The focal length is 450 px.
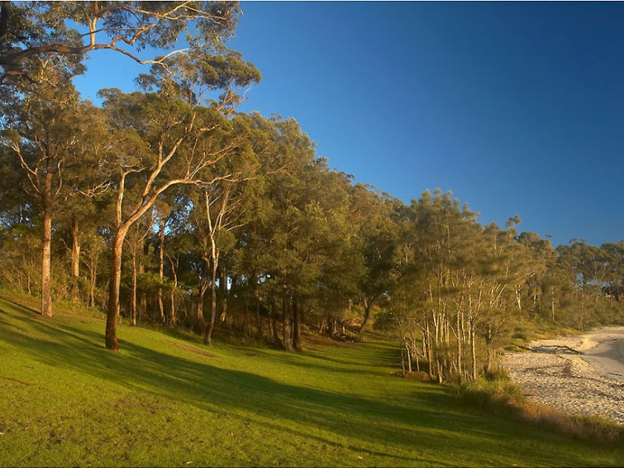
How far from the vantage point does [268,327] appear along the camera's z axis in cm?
4356

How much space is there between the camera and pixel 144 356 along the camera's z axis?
61.6 ft

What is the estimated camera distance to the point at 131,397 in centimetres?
1175

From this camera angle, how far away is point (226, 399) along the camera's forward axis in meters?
13.4

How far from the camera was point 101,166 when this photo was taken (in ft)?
82.6

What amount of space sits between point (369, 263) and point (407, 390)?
52.6 ft

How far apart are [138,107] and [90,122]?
2.45 meters

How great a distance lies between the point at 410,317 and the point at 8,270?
24.0 meters

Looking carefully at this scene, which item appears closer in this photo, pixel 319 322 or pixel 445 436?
pixel 445 436

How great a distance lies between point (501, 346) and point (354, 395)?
1649 centimetres

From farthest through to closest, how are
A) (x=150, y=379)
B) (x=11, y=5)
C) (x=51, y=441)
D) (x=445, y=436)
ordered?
(x=150, y=379) → (x=445, y=436) → (x=11, y=5) → (x=51, y=441)

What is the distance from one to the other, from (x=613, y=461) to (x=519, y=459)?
2.10 metres

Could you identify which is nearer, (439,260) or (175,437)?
(175,437)

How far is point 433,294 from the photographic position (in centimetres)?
2423

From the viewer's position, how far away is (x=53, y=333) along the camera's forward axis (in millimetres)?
18641

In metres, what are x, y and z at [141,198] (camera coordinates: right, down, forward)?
(-7.56, -1.56, 20.13)

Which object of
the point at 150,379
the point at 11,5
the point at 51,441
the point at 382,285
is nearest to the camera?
the point at 51,441

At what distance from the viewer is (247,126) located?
2640 centimetres

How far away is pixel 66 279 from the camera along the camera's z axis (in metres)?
28.1

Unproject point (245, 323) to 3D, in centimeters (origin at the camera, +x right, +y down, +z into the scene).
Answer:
(-603, 808, 4076)

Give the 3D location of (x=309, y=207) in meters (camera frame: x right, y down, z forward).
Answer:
(-0.18, -1.85, 32.19)

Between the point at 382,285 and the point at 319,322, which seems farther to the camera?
the point at 319,322

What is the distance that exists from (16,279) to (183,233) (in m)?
11.5
